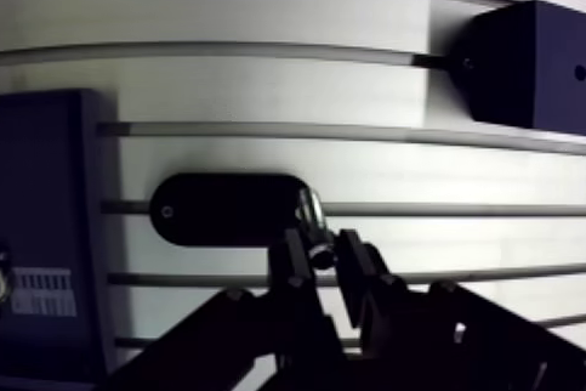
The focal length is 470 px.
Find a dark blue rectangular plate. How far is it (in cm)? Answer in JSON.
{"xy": [12, 233], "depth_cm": 28.9}
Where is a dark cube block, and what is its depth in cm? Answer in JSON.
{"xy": [540, 67], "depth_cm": 20.8}
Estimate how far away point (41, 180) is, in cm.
28.3
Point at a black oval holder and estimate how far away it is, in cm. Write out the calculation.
Position in the image: (217, 207)
Endpoints: (228, 174), (228, 247)
Span in pixels = 247 − 174 = 73 px
True span ≈ 4.4 cm
Distance = focal length × true span ÷ span in pixels = 470 × 4.4 ÷ 73 = 28.3 cm
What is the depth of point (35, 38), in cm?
26.6
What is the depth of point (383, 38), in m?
0.272
